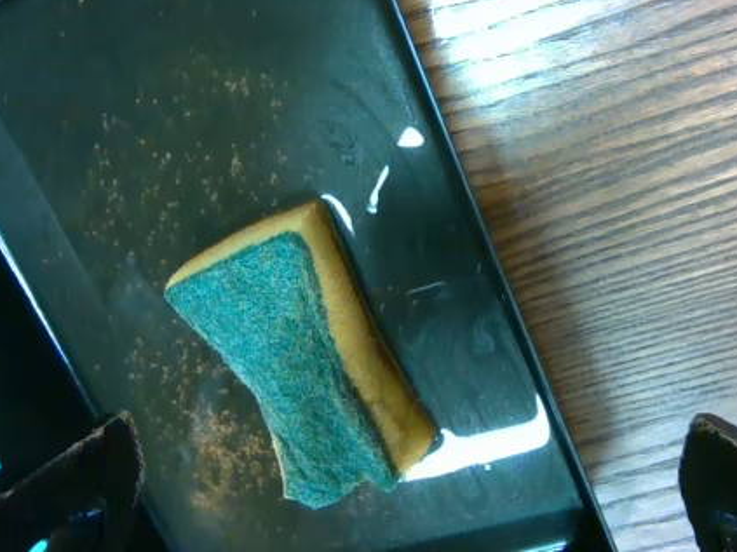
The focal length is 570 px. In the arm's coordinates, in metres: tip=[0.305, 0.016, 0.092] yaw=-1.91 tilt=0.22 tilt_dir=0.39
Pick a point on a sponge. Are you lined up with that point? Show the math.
Sponge: pixel (263, 293)
Going straight down, the gripper lands at: (452, 262)
Offset right in the picture: about -0.054 m
Offset up in the picture: about -0.003 m
Picture right, in the arm's axes = (cos(yaw), sin(yaw)) = (cos(-1.91), sin(-1.91)) = (-0.333, -0.943)
Picture up, in the arm's axes = (-sin(yaw), cos(yaw)) = (0.943, -0.333)
Move = offset right * picture right + offset up * picture up = -0.054 * (-0.333, -0.943) + (-0.003) * (0.943, -0.333) = (0.015, 0.052) m
Target = tip + move = (0.305, 0.016) + (0.015, 0.052) = (0.320, 0.068) m
Length of the move = sqrt(0.015^2 + 0.052^2) = 0.054 m
Lined up (within 0.02 m)? 0.054 >= 0.02, so no
